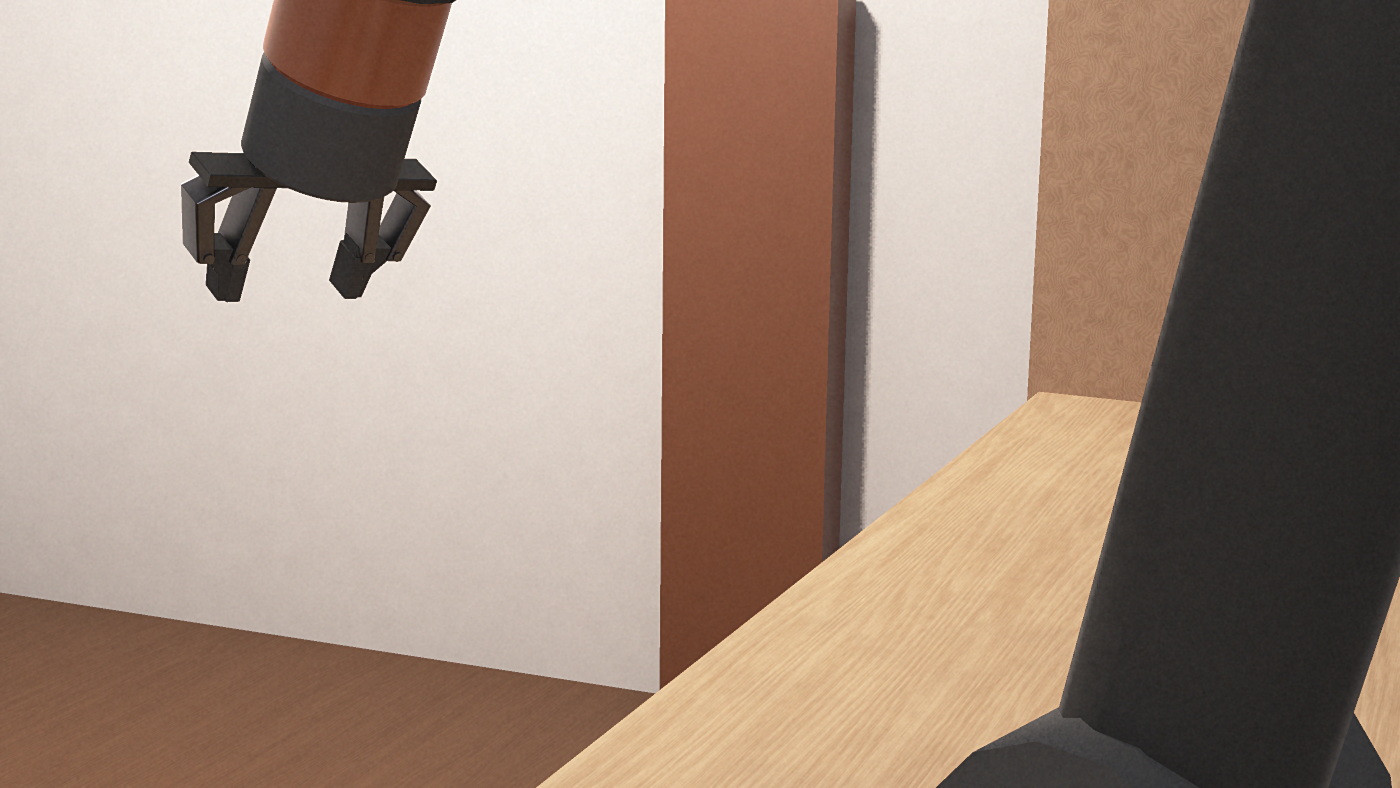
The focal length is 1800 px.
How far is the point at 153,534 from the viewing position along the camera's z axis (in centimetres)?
370.8

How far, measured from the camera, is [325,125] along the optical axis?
0.741 metres

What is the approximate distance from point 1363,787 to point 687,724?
523mm

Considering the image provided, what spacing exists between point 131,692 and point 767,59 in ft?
5.429

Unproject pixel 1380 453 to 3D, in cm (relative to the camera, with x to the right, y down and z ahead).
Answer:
(17.4, 1.5, 46.0)

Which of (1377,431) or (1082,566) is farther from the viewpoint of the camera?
(1082,566)

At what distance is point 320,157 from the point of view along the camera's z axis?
748 millimetres

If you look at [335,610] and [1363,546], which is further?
[335,610]

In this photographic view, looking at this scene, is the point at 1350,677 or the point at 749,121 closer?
the point at 1350,677

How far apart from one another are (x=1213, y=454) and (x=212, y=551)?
11.153 feet

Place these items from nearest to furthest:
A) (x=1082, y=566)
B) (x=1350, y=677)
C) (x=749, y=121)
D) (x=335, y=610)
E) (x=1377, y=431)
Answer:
(x=1377, y=431) < (x=1350, y=677) < (x=1082, y=566) < (x=749, y=121) < (x=335, y=610)

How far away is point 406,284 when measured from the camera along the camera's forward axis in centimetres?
338.2

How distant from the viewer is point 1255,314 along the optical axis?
0.458 meters

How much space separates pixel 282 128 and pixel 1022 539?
30.66 inches

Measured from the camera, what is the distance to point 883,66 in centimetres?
298.5

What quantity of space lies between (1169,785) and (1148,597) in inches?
2.02

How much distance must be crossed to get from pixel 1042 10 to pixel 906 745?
2097 millimetres

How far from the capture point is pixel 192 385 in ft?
11.805

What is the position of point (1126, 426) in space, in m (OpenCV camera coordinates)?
(0.408, 0.031, 1.723)

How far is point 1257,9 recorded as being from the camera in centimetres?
45.6

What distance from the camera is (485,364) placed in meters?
3.359

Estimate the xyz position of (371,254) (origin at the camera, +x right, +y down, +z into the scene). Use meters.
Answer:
(-0.149, -0.063, 0.819)

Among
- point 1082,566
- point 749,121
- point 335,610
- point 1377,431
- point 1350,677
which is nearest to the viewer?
point 1377,431
